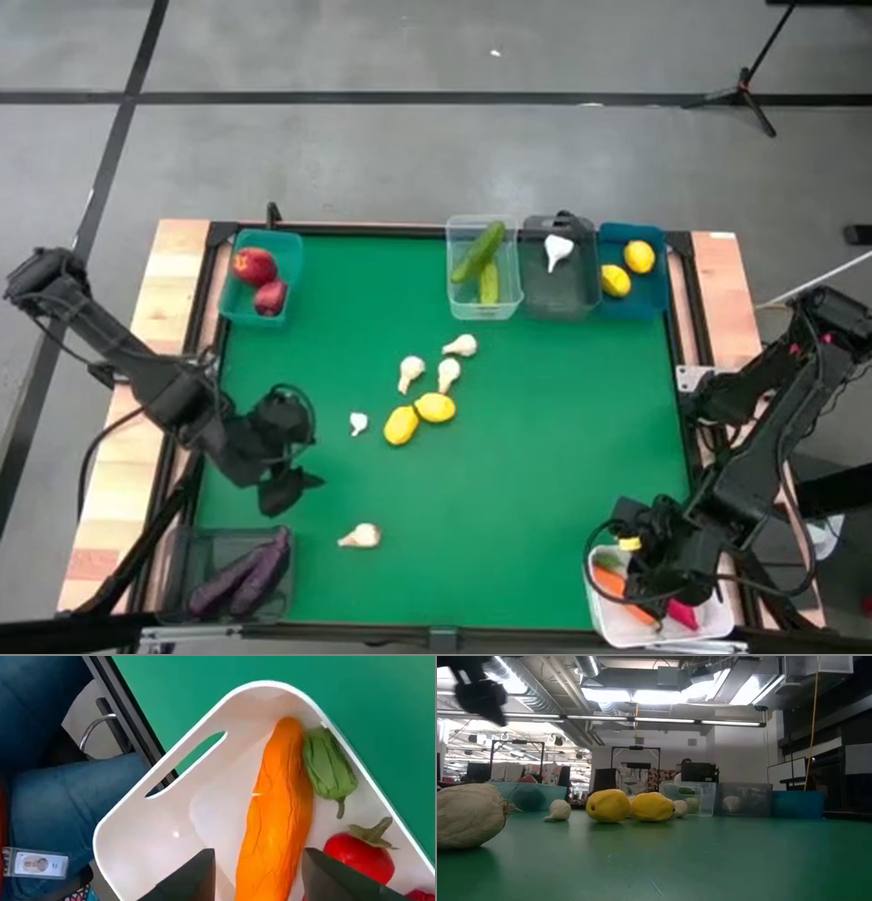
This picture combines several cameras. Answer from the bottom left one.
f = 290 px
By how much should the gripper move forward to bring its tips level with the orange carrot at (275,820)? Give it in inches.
2.3 inches.
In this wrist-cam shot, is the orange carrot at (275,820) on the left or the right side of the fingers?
Right for the orange carrot at (275,820).
